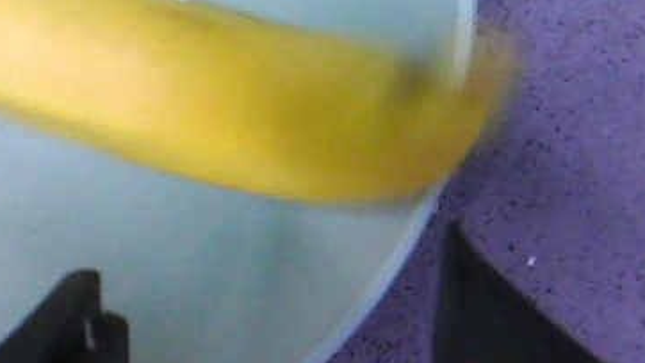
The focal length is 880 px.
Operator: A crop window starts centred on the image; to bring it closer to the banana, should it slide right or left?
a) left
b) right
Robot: a) left
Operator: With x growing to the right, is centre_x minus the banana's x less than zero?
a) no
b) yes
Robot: a) no
